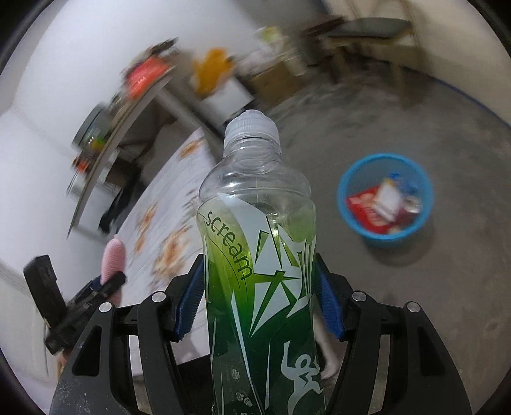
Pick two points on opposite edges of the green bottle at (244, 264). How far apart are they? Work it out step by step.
Physical span: about 5.6 cm
Endpoints: (204, 266), (313, 261)
Span in the image = sqrt((313 - 204)^2 + (266 - 261)^2) = 109 px
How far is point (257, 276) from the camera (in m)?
0.084
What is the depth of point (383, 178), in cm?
50.5
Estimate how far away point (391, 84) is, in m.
0.779
